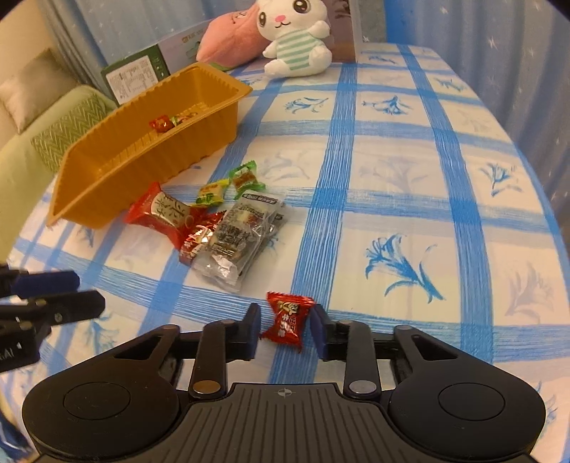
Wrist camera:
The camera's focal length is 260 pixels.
**does the surface at (192,273) sit further than 30 cm away from the lens**
no

**Quick one: depth of the surface at (291,216)?**
22.3 cm from the camera.

**Checking: how far is the surface at (434,356) from the surface at (341,289)?**
It comes to 11.0 cm.

**If I'm looking through this camera, how far away is the surface at (221,361)?**
Maybe 6.8 cm.

**Quick one: depth of the surface at (277,232)?**
The camera is 21.6 cm from the surface at (277,232).

**For the surface at (341,289) and the surface at (434,356), which is farther from the camera?**
The more distant is the surface at (341,289).

**need distance the surface at (277,232) to the surface at (192,273)**
Straight line: 7.8 cm.

**From the camera, how far is the surface at (384,52)?**
I'd estimate 42.1 cm.

